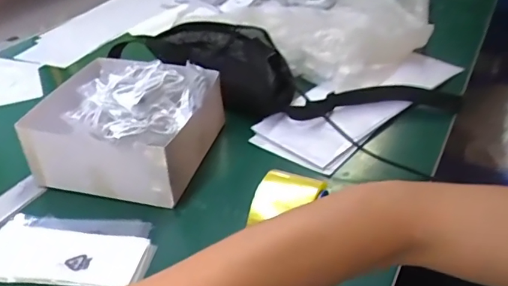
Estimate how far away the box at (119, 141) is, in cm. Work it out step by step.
Endpoints: (14, 125), (224, 124)
Real size ~ 28.8 cm
Apparent size = sqrt((224 - 14)**2 + (125 - 124)**2) = 210 px
Focal length ~ 480 px
Depth = focal length * real size / apparent size = 480 * 28.8 / 210 = 65.8 cm
